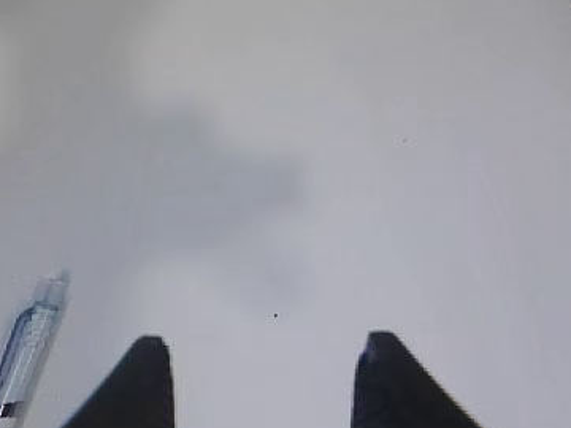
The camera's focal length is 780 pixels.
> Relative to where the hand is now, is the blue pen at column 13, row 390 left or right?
Left, no doubt.
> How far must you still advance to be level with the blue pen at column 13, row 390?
Around 17.6 centimeters forward.
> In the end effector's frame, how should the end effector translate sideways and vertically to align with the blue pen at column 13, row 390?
Shift 10.4 centimeters left and 14.4 centimeters down.
